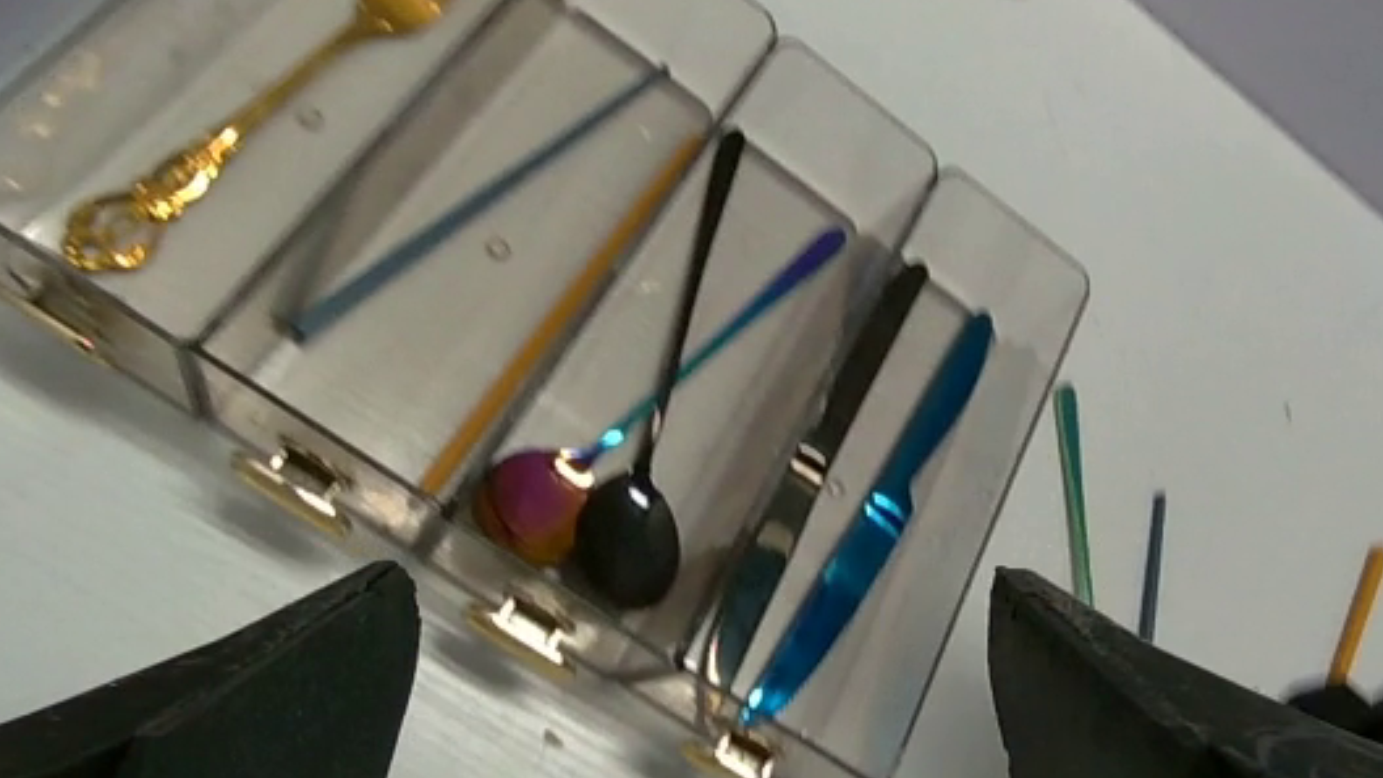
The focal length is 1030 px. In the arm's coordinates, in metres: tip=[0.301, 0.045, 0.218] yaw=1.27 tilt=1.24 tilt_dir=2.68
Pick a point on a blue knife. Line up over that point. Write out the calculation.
Blue knife: pixel (868, 543)
Going straight down, the gripper lands at: (447, 713)
Error right in the image: about 0.154 m
Error up in the image: about 0.072 m
Image right, in the arm's axes = (cos(yaw), sin(yaw)) = (cos(1.27), sin(1.27)) = (0.296, 0.955)
Image up, in the arm's axes = (-sin(yaw), cos(yaw)) = (-0.955, 0.296)
Move = error right * image right + error up * image up = 0.154 * (0.296, 0.955) + 0.072 * (-0.955, 0.296) = (-0.023, 0.168) m
Goal = tip + move = (0.301, 0.045) + (-0.023, 0.168) = (0.278, 0.213) m
Distance to move = sqrt((-0.023)^2 + 0.168^2) = 0.170 m
Lined up to begin with (within 0.02 m)? 0.170 >= 0.02, so no
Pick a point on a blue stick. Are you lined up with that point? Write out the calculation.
Blue stick: pixel (326, 313)
Going straight down, the gripper lands at: (447, 713)
Error right in the image: about -0.053 m
Error up in the image: about 0.129 m
Image right, in the arm's axes = (cos(yaw), sin(yaw)) = (cos(1.27), sin(1.27)) = (0.296, 0.955)
Image up, in the arm's axes = (-sin(yaw), cos(yaw)) = (-0.955, 0.296)
Move = error right * image right + error up * image up = -0.053 * (0.296, 0.955) + 0.129 * (-0.955, 0.296) = (-0.139, -0.012) m
Goal = tip + move = (0.301, 0.045) + (-0.139, -0.012) = (0.162, 0.033) m
Distance to move = sqrt((-0.139)^2 + (-0.012)^2) = 0.140 m
Lined up (within 0.02 m)? 0.140 >= 0.02, so no
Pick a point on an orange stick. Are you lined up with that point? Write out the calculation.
Orange stick: pixel (582, 286)
Going straight down, the gripper lands at: (447, 713)
Error right in the image: about 0.034 m
Error up in the image: about 0.157 m
Image right, in the arm's axes = (cos(yaw), sin(yaw)) = (cos(1.27), sin(1.27)) = (0.296, 0.955)
Image up, in the arm's axes = (-sin(yaw), cos(yaw)) = (-0.955, 0.296)
Move = error right * image right + error up * image up = 0.034 * (0.296, 0.955) + 0.157 * (-0.955, 0.296) = (-0.140, 0.079) m
Goal = tip + move = (0.301, 0.045) + (-0.140, 0.079) = (0.161, 0.124) m
Distance to move = sqrt((-0.140)^2 + 0.079^2) = 0.161 m
Lined up (within 0.02 m)? 0.161 >= 0.02, so no
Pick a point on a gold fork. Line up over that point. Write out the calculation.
Gold fork: pixel (116, 229)
Going straight down, the gripper lands at: (447, 713)
Error right in the image: about -0.118 m
Error up in the image: about 0.145 m
Image right, in the arm's axes = (cos(yaw), sin(yaw)) = (cos(1.27), sin(1.27)) = (0.296, 0.955)
Image up, in the arm's axes = (-sin(yaw), cos(yaw)) = (-0.955, 0.296)
Move = error right * image right + error up * image up = -0.118 * (0.296, 0.955) + 0.145 * (-0.955, 0.296) = (-0.173, -0.070) m
Goal = tip + move = (0.301, 0.045) + (-0.173, -0.070) = (0.128, -0.025) m
Distance to move = sqrt((-0.173)^2 + (-0.070)^2) = 0.187 m
Lined up to begin with (within 0.02 m)? 0.187 >= 0.02, so no
